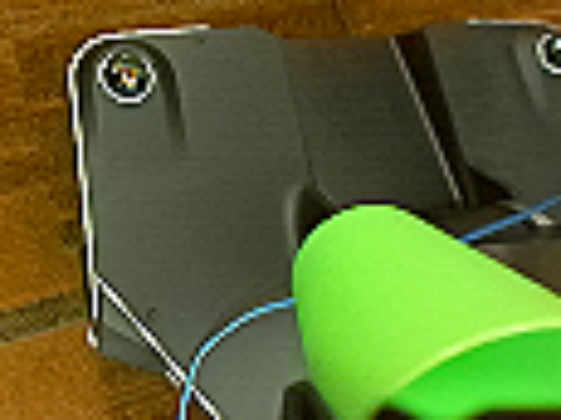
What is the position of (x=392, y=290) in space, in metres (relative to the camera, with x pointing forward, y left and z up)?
(0.123, -0.030, -0.022)

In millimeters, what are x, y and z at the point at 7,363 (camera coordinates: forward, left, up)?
(597, 388, -219)

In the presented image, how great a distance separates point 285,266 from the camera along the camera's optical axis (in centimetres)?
42.2

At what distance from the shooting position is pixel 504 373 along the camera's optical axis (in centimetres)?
15.1

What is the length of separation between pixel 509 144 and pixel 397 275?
500 mm

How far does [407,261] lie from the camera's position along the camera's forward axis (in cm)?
13.3

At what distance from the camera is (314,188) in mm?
457

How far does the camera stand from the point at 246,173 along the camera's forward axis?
437 millimetres

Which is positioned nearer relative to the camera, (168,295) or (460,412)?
(460,412)

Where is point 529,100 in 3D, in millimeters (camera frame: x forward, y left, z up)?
(583, -310, 138)

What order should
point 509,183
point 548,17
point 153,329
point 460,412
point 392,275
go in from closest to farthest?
point 392,275 → point 460,412 → point 153,329 → point 509,183 → point 548,17

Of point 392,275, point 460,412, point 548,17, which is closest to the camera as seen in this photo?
point 392,275

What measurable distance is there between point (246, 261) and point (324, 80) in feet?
0.791

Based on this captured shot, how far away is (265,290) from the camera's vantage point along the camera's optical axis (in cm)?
41.1

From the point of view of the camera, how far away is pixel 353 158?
50.7 centimetres

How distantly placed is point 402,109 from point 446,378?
43.6cm

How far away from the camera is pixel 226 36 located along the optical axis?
46.6cm

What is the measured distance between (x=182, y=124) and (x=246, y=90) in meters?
0.078

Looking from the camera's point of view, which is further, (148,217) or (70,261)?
(70,261)

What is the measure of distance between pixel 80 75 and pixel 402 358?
41.3cm

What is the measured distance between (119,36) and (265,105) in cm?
16.1

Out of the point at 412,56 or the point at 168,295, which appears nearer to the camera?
the point at 168,295

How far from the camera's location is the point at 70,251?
2.124ft
